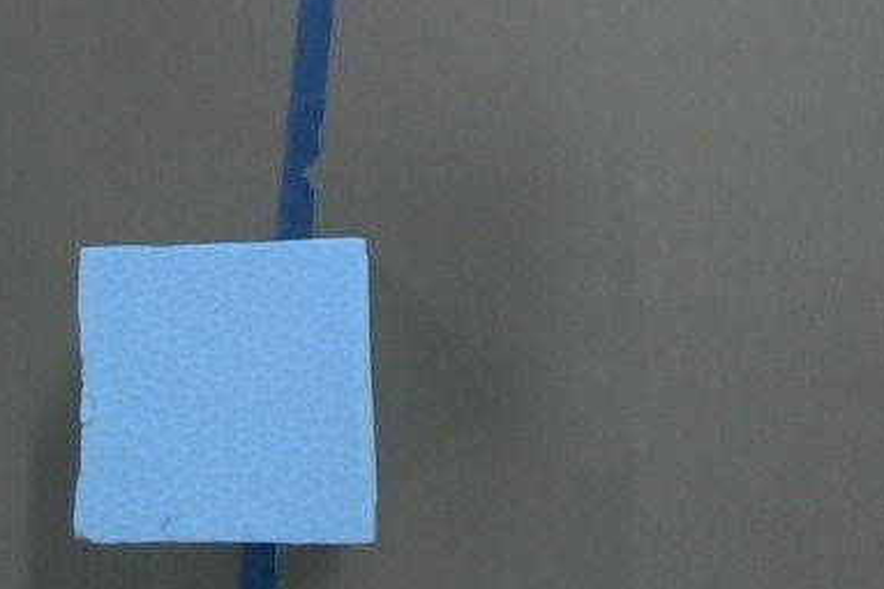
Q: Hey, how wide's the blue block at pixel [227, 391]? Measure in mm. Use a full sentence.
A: To grasp the blue block at pixel [227, 391], the gripper must open about 63 mm.
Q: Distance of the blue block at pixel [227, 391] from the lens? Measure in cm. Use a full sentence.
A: The blue block at pixel [227, 391] has a depth from the camera of 23.1 cm.
